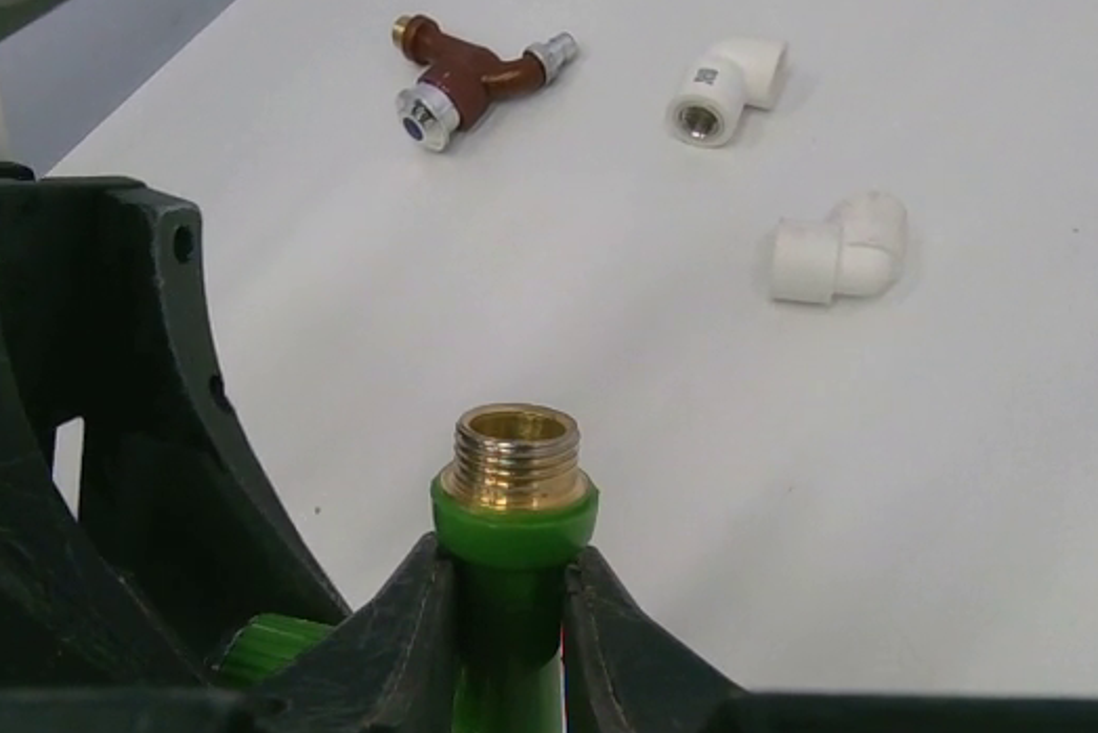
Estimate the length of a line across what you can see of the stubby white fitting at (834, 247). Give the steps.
Actual size: about 5.9 cm
Edges: (773, 247), (905, 247)
Size in the image = 905 - 773 = 132 px
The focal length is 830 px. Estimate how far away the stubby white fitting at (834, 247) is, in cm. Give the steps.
Distance = focal length * actual size / size in the image = 830 * 5.9 / 132 = 37.1 cm
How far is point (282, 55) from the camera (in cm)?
54.8
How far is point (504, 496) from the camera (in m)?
0.127
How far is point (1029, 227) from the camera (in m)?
0.385
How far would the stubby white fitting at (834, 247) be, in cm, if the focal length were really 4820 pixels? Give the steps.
Distance = focal length * actual size / size in the image = 4820 * 5.9 / 132 = 215.4 cm
